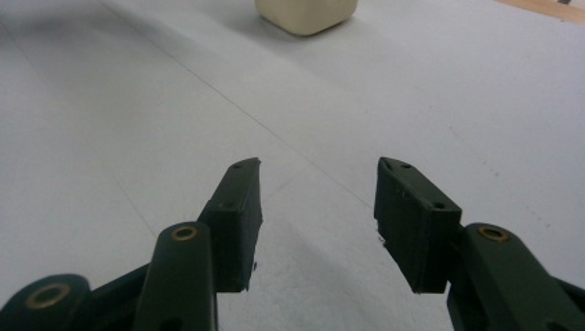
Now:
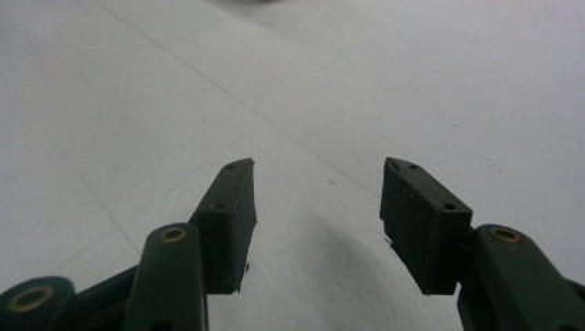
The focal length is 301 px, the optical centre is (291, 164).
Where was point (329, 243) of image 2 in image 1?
[378, 294]
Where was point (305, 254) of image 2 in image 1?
[356, 305]
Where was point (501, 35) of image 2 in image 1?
[542, 77]
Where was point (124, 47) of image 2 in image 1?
[175, 84]
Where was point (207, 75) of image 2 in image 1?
[254, 114]
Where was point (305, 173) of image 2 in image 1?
[352, 220]
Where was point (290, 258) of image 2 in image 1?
[341, 308]
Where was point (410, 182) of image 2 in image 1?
on the gripper
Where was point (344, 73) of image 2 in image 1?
[385, 116]
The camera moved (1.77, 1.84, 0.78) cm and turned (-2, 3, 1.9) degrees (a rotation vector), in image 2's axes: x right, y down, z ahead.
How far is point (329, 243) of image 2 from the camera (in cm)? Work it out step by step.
Match in image 1: (378, 294)
Lens distortion: small
Without the rotation = (378, 294) rotated by (2, -3, -1.9) degrees = (364, 277)
Shift in x = 364 − 329 = 35 px
Pixels from centre = 364 − 291 = 73 px
Depth = (focal length × move right − pixels from centre × move ahead) ÷ shift = (301 × 1.77 − 73 × 0.78) ÷ 35 = (532.77 − 56.94) ÷ 35 = 475.83 ÷ 35 = 13.6 cm
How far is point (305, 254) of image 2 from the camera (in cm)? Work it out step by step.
Match in image 1: (356, 305)
Lens distortion: small
Without the rotation = (356, 305) rotated by (2, -3, -1.9) degrees = (343, 289)
Shift in x = 343 − 305 = 38 px
Pixels from centre = 343 − 291 = 52 px
Depth = (focal length × move right − pixels from centre × move ahead) ÷ shift = (301 × 1.77 − 52 × 0.78) ÷ 38 = (532.77 − 40.56) ÷ 38 = 492.21 ÷ 38 = 13.0 cm
